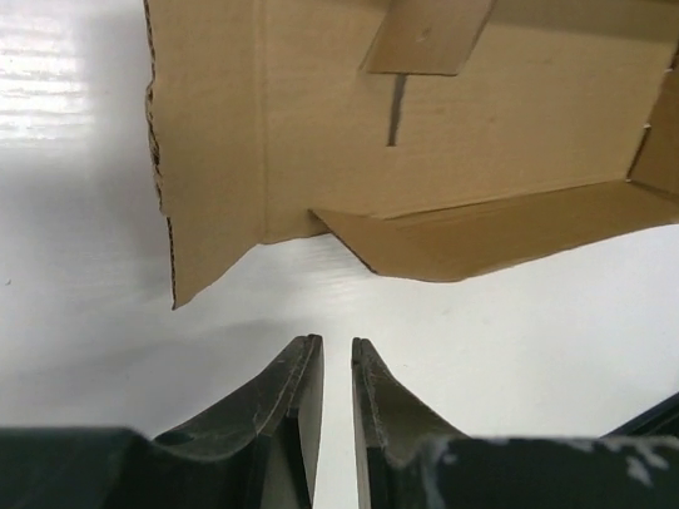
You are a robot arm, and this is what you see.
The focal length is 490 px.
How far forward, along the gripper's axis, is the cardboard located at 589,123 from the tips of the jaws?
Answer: 0.133 m
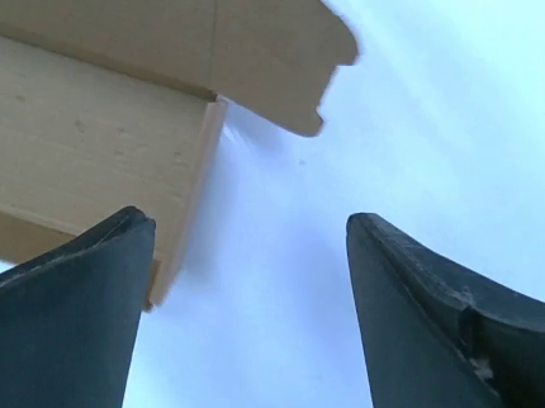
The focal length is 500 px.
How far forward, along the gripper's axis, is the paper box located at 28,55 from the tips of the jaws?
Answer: 0.125 m
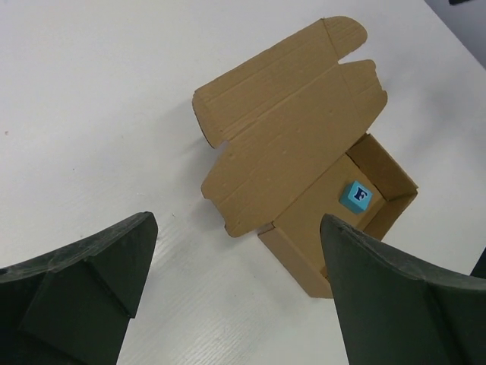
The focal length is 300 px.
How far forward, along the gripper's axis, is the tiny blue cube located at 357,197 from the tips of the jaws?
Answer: 0.139 m
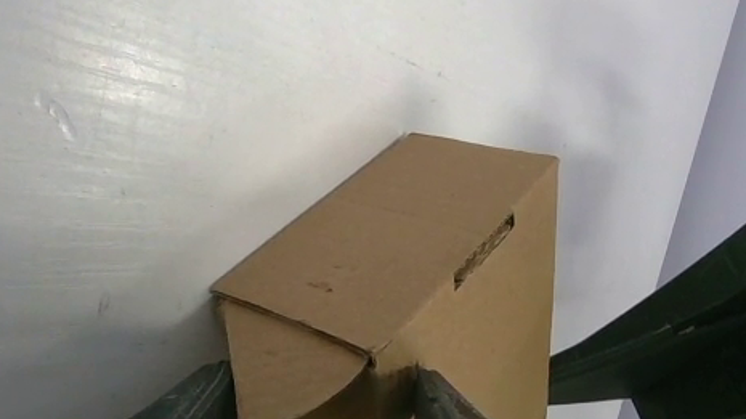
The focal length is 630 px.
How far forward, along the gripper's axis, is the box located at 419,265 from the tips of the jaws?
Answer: 0.018 m
